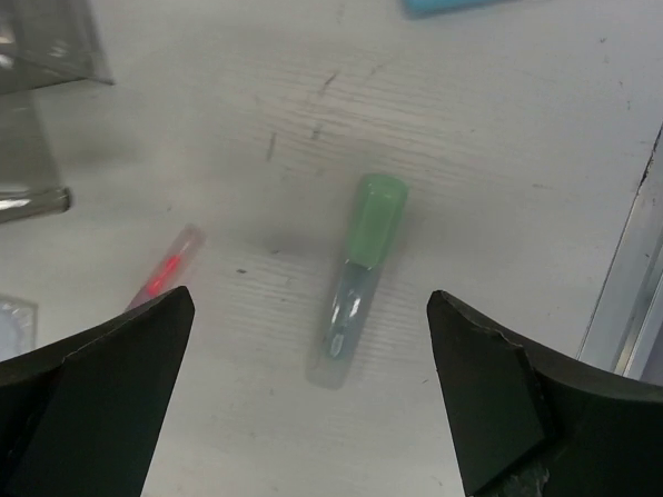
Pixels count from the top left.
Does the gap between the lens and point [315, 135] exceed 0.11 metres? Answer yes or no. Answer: Yes
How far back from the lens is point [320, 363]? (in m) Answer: 0.245
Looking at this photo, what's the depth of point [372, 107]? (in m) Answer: 0.217
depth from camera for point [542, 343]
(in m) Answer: 0.238
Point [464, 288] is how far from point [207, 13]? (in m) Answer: 0.191
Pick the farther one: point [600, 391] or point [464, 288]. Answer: point [464, 288]
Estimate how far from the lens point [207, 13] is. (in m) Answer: 0.211
